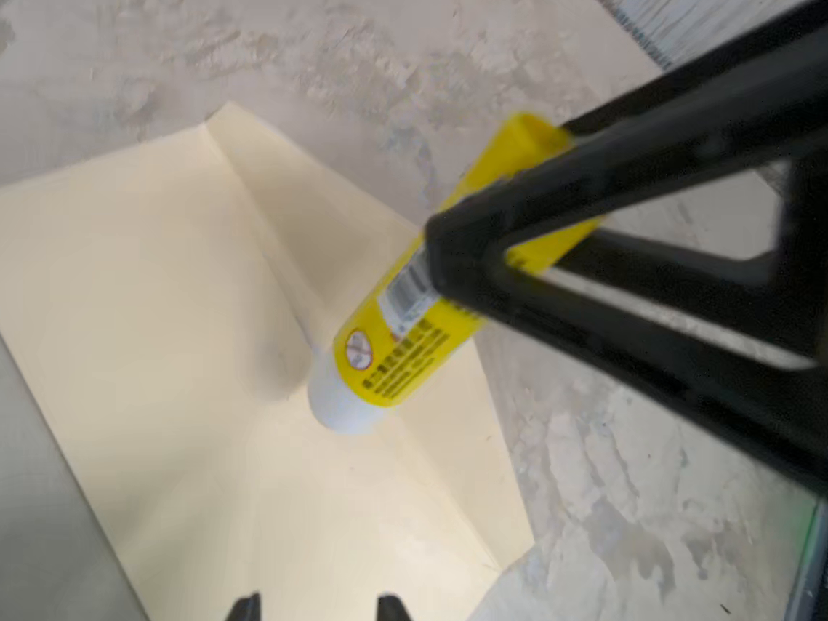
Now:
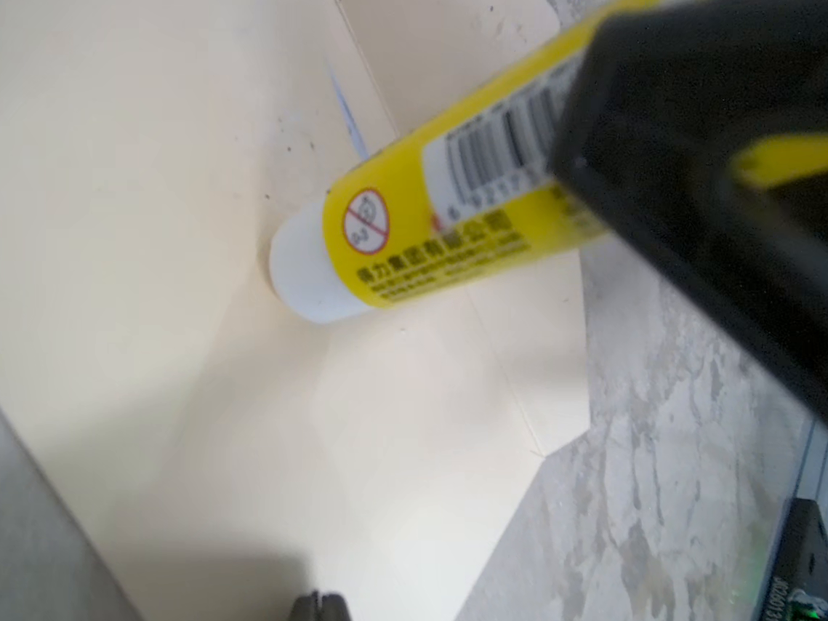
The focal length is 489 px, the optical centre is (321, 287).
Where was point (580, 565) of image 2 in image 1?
[536, 541]
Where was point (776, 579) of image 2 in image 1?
out of view
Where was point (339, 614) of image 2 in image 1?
on the gripper
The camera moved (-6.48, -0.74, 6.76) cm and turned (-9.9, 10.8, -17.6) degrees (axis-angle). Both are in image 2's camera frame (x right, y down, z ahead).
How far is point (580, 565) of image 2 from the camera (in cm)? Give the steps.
In image 1: (536, 541)
Lens distortion: small, but non-square pixels can throw off triangulation
Depth by eye ≈ 16.0 cm
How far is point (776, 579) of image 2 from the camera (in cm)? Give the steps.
In image 1: out of view, so can't triangulate
Depth by eye ≈ 25.8 cm
